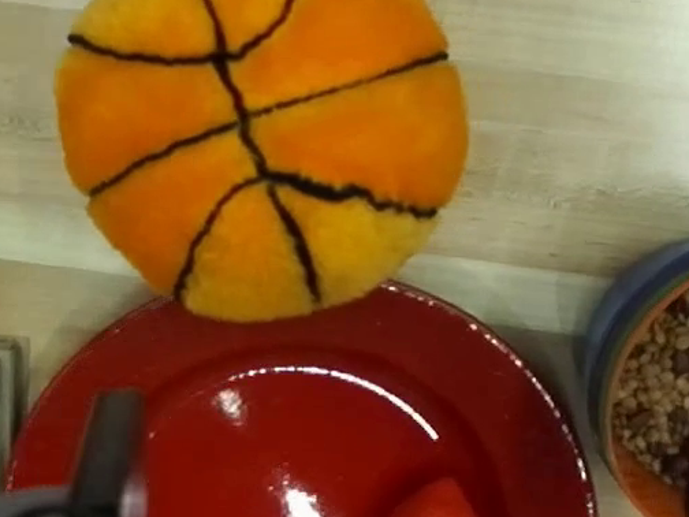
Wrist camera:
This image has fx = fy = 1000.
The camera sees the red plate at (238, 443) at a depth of 0.428 m.
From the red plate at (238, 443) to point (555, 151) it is 0.178 m.
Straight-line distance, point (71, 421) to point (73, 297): 0.052 m.
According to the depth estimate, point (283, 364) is 0.420 m from the camera.
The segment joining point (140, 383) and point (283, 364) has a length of 0.061 m.
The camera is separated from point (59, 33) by 0.389 m.
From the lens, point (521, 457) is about 0.424 m away.
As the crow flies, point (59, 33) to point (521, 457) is 0.255 m.
